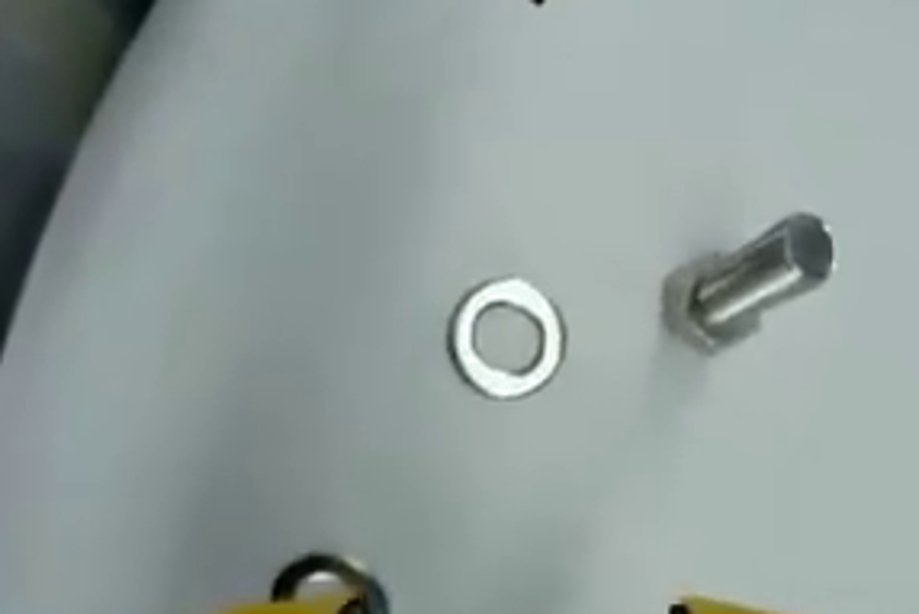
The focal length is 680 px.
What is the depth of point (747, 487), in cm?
20.5
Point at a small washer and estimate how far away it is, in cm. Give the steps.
Location: (502, 384)
Edges: (465, 298), (547, 380)
Size in the image = √((547 − 465)² + (380 − 298)²) = 116 px
Physical size ≈ 3.5 cm
Distance = focal length × physical size / size in the image = 680 × 3.5 / 116 = 20.5 cm
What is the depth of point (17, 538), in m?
0.17
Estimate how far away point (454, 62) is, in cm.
22.5
